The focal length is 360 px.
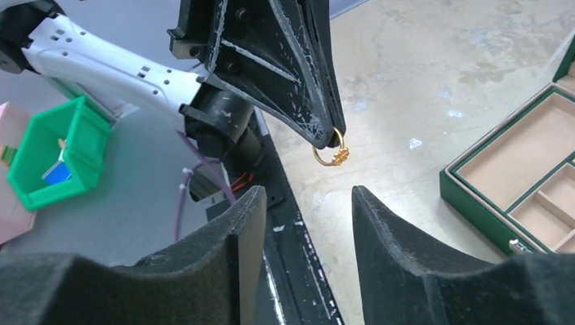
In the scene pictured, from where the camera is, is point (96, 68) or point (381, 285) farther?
point (96, 68)

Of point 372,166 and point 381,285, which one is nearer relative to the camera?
point 381,285

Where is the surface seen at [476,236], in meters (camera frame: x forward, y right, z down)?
(0.378, 0.209, 0.082)

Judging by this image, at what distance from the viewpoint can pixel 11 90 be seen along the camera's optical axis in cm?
71.8

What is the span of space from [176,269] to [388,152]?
44.1 cm

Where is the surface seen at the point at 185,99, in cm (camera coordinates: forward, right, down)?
(42.9, -12.0, -7.5)

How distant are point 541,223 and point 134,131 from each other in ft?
2.187

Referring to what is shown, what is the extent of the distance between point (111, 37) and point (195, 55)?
542 millimetres

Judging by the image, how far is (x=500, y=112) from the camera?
442mm

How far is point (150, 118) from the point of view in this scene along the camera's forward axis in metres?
0.702

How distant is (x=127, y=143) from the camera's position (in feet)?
2.262

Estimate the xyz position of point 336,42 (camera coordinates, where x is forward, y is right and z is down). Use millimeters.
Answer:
(634, 90, -218)

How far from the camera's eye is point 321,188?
1.590 ft

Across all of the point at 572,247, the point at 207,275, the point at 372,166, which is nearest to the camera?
the point at 207,275

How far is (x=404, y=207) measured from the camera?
42.7 cm

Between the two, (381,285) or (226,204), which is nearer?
(381,285)

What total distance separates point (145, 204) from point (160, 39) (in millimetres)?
312

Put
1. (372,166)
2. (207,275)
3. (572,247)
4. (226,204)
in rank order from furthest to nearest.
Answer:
(226,204) > (372,166) > (572,247) > (207,275)

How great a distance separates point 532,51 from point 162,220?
59.4 centimetres

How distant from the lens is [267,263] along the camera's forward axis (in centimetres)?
44.9

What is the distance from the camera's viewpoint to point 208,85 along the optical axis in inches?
17.49

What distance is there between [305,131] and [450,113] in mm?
363

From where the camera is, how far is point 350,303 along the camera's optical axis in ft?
1.290
